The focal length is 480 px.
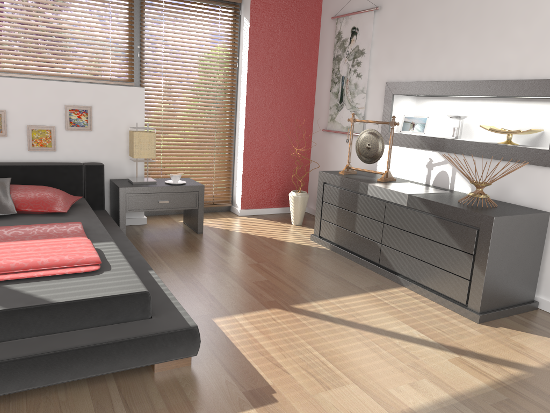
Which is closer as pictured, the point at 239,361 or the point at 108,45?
the point at 239,361

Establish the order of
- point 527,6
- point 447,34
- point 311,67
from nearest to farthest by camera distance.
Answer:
point 527,6
point 447,34
point 311,67

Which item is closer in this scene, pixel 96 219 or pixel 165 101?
pixel 96 219

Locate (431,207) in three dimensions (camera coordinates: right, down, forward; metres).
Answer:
(0.96, 0.00, 2.94)

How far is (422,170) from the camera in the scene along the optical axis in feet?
12.2

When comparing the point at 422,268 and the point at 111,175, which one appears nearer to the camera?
the point at 422,268

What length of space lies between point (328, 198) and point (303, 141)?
1.31m

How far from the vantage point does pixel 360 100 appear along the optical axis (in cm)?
434

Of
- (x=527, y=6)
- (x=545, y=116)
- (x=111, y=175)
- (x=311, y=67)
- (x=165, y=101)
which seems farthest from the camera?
(x=311, y=67)

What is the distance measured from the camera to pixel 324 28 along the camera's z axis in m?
4.80

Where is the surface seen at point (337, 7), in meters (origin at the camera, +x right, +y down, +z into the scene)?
(0.60, -1.92, 4.61)

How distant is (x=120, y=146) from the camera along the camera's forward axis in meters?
4.07

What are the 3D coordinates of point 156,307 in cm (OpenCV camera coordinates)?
(-54, 46, 217)

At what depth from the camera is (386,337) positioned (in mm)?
2428

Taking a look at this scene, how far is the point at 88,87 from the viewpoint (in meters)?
3.86

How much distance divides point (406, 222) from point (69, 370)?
7.16 ft

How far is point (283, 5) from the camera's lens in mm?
4620

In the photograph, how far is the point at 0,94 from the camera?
358cm

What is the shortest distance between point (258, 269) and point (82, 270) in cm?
137

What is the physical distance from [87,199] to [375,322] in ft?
8.25

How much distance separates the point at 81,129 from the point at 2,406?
2.63 m

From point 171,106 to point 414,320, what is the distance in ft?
9.82

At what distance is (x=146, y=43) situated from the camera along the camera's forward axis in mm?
4318
